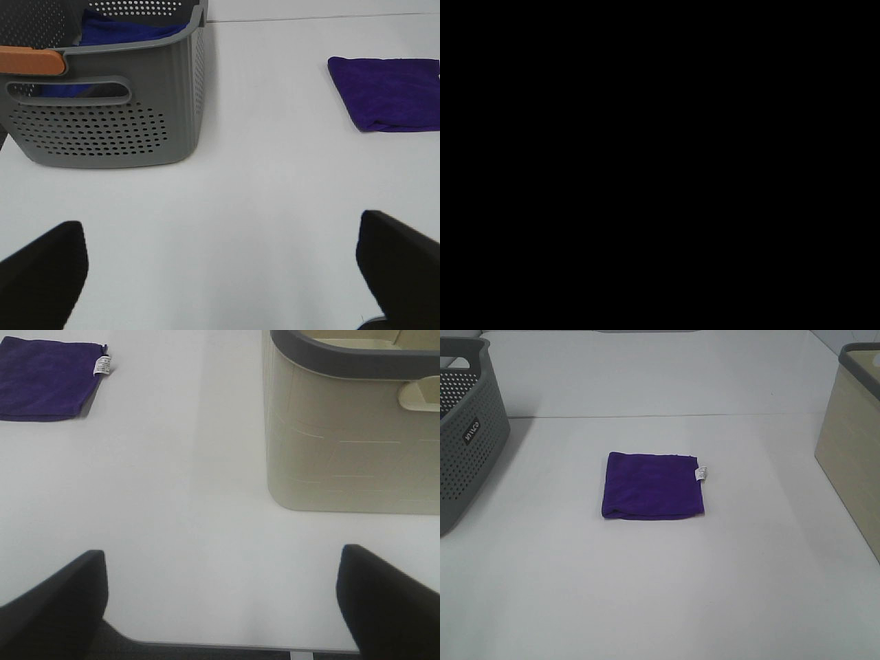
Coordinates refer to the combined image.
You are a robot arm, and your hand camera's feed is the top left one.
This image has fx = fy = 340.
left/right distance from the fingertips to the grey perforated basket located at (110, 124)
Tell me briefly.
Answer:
Close to 11.6 cm left.
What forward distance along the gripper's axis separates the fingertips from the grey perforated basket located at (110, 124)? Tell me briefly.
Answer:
Still 26.3 cm.
